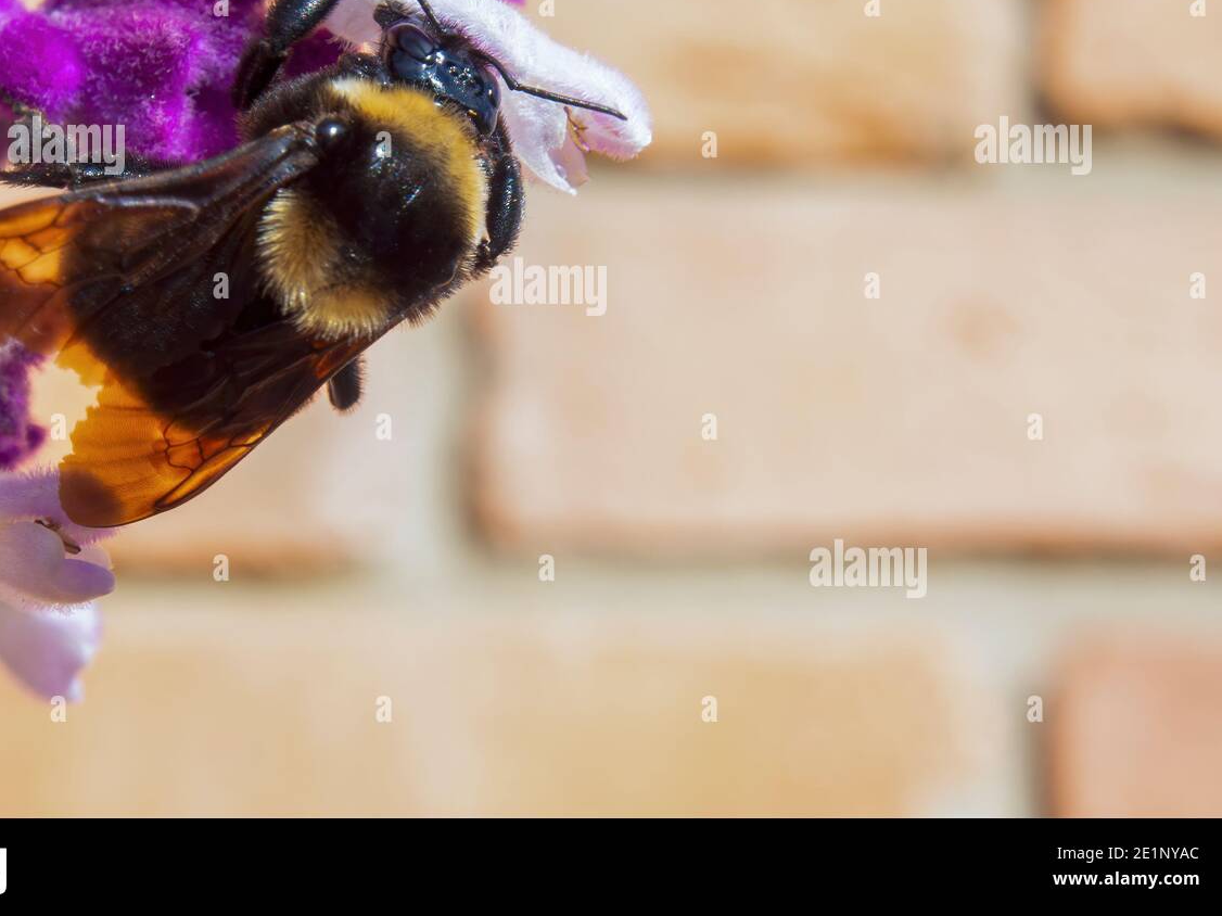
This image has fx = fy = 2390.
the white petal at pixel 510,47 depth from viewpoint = 9 cm
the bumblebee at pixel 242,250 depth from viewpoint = 10 cm
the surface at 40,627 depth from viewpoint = 11 cm
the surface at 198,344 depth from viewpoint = 10 cm
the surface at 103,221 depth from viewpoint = 9 cm
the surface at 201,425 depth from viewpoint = 10 cm
